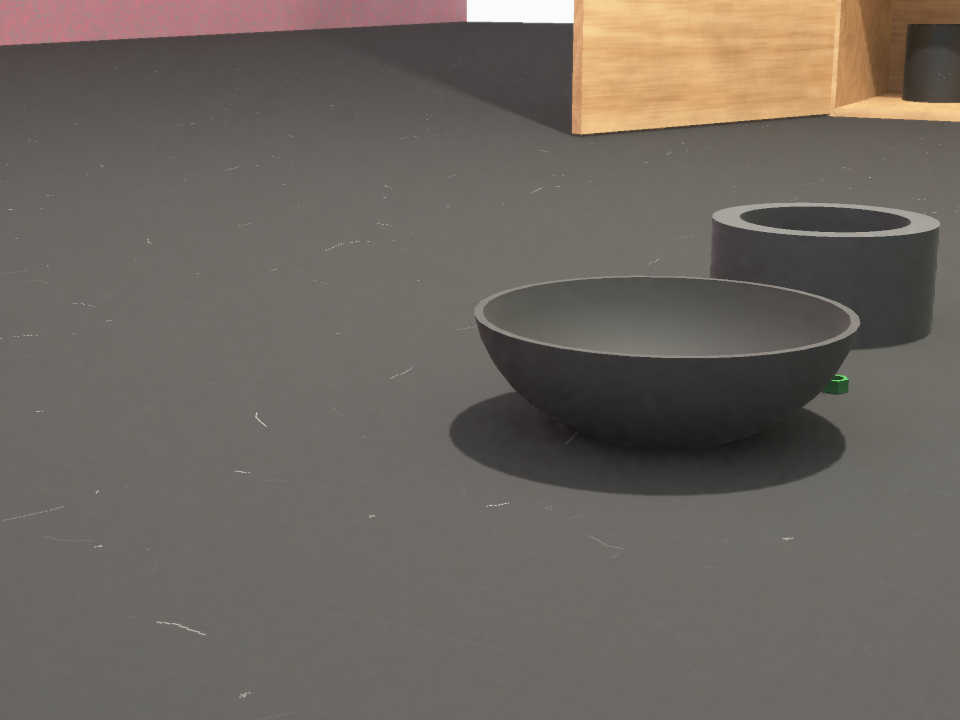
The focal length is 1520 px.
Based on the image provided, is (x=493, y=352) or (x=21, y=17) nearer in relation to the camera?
(x=493, y=352)

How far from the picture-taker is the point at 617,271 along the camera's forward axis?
0.82m

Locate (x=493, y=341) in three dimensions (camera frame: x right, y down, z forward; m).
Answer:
(0.004, -0.006, 0.504)

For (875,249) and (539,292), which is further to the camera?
(875,249)

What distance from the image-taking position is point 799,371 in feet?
1.57

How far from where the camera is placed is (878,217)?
0.71 meters

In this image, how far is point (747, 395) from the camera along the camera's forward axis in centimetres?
47.6

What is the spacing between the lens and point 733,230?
666 mm

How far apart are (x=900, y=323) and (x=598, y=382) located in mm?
232

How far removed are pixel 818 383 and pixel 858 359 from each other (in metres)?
0.14

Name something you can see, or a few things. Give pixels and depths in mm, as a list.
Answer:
- nut [837,385]: 577 mm
- bowl [665,326]: 586 mm

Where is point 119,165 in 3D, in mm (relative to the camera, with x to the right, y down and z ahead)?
(-303, -163, 1275)

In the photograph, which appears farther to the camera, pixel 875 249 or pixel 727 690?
pixel 875 249

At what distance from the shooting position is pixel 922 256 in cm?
65.5

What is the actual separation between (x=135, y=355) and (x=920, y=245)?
33.7cm

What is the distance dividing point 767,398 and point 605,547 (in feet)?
0.29

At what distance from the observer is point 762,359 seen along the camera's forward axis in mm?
469

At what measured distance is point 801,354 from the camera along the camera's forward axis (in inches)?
18.72
